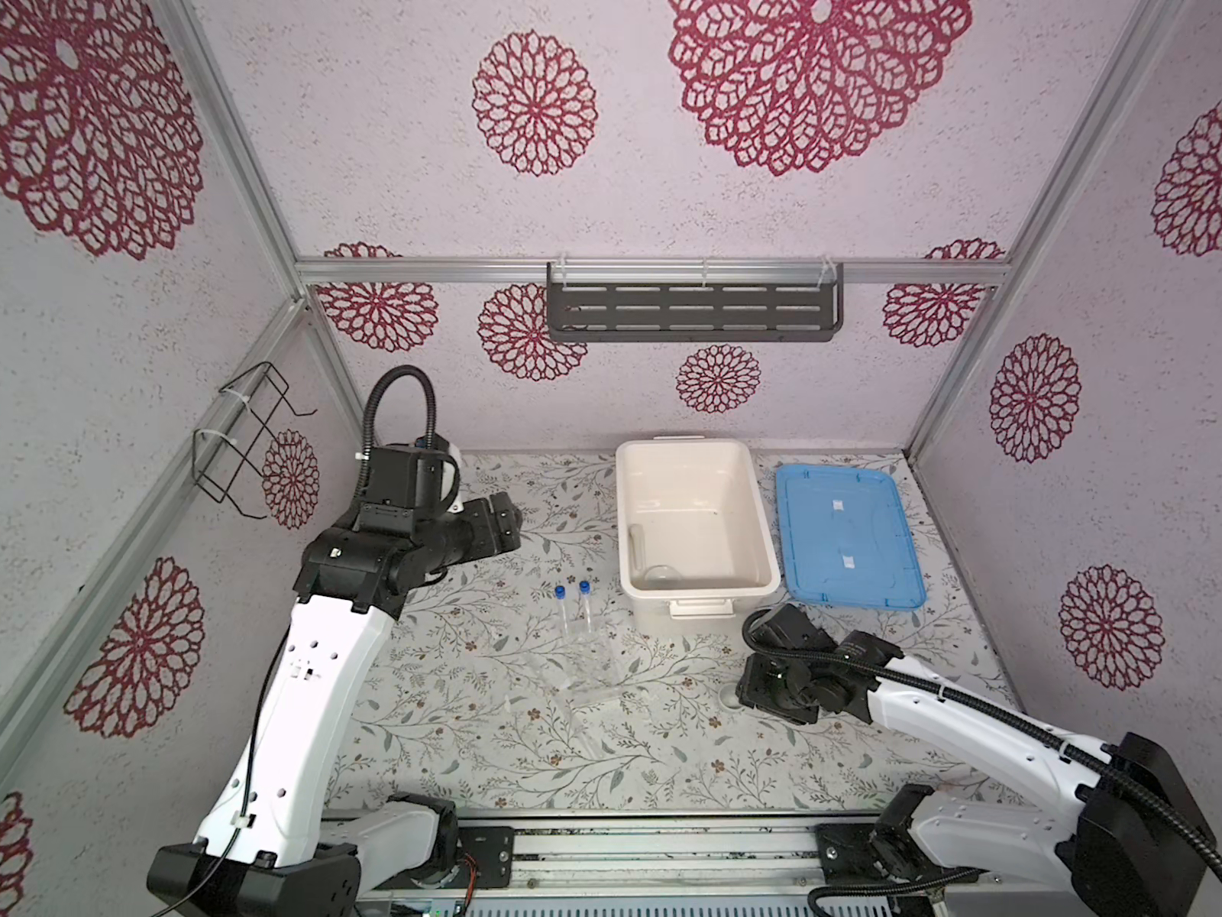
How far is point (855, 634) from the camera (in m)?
0.616
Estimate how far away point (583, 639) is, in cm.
95.6
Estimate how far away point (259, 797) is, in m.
0.384
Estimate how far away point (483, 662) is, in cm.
94.0
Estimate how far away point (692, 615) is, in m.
0.828
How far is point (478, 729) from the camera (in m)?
0.864
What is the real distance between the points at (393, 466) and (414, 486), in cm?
2.6
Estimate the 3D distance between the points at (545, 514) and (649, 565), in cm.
23.7
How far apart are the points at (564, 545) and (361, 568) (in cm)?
64.0
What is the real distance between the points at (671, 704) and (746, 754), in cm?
13.1
